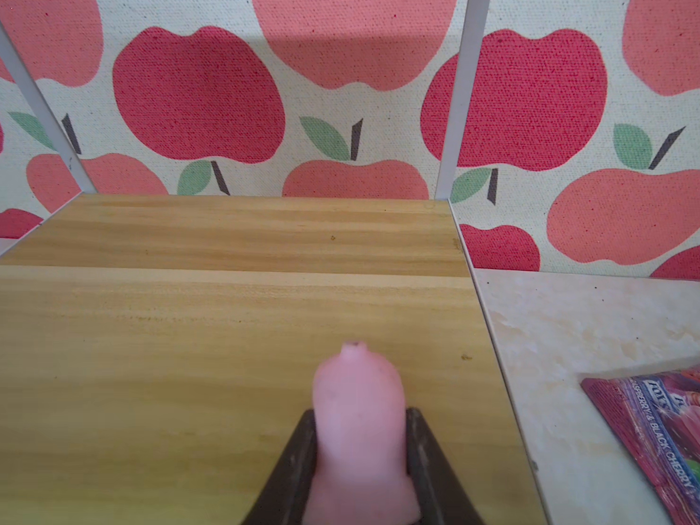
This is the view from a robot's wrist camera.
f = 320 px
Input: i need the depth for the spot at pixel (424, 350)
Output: about 15.0 cm
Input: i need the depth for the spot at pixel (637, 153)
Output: about 33.6 cm
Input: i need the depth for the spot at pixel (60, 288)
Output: about 18.5 cm
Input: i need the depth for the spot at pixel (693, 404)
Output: about 26.1 cm
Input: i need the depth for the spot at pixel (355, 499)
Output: about 8.2 cm
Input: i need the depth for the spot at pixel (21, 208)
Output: about 45.6 cm
